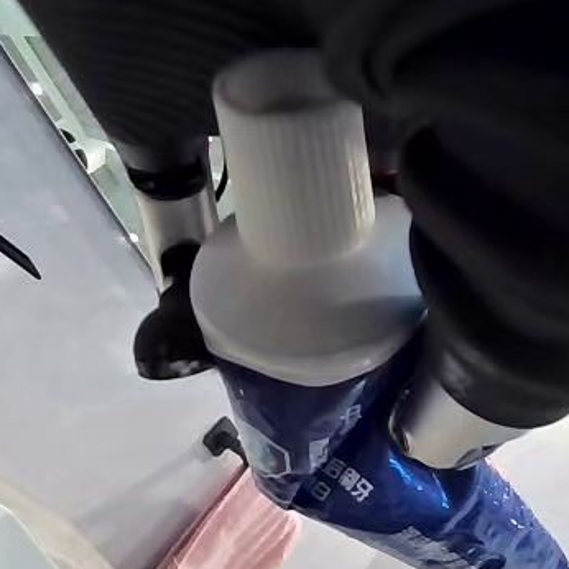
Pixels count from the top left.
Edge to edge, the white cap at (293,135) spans 0.02 m.
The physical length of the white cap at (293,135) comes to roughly 0.03 m.
